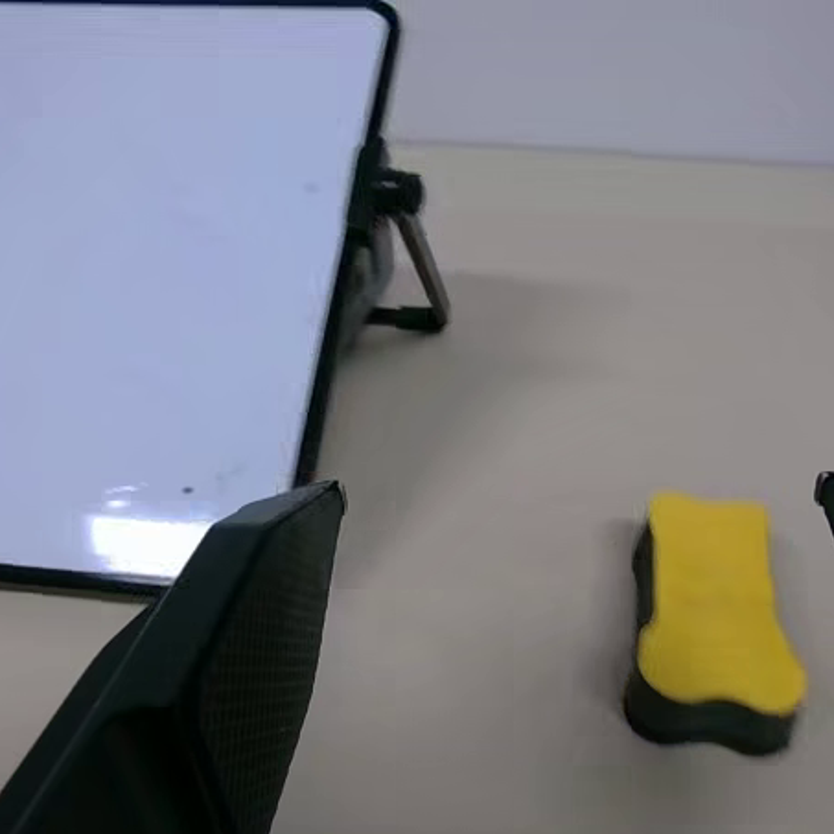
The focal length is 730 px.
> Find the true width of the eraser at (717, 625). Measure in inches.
The physical width of the eraser at (717, 625) comes out to 1.4 inches.
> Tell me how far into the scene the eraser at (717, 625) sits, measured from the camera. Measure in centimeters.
Along the camera's viewing axis, the eraser at (717, 625) is 17.0 centimeters out.
